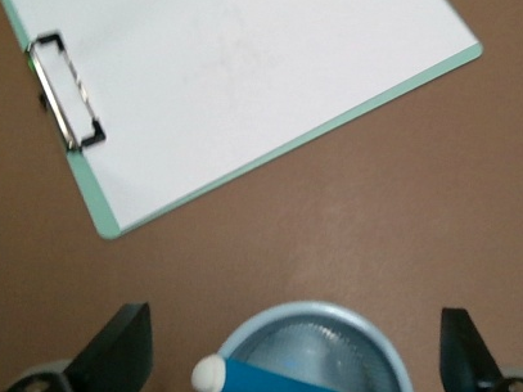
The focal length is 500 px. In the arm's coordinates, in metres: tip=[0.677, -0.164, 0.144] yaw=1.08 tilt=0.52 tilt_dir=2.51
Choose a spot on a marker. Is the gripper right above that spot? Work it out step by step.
Marker: pixel (282, 390)
Where the gripper would land: (296, 327)
Error right in the image ≈ -0.006 m
Error up in the image ≈ -0.026 m
Image right, in the arm's axes = (cos(yaw), sin(yaw)) = (cos(1.08), sin(1.08)) = (0.471, 0.882)
Image up, in the arm's axes = (-sin(yaw), cos(yaw)) = (-0.882, 0.471)
Move = error right · image right + error up · image up = -0.006 · (0.471, 0.882) + (-0.026) · (-0.882, 0.471) = (0.020, -0.018) m
New position = tip + move = (0.677, -0.164) + (0.020, -0.018) = (0.697, -0.182) m
Length of the move = √(0.020² + (-0.018)²) = 0.027 m
Lined up (within 0.02 m)? 0.027 ≥ 0.02, so no
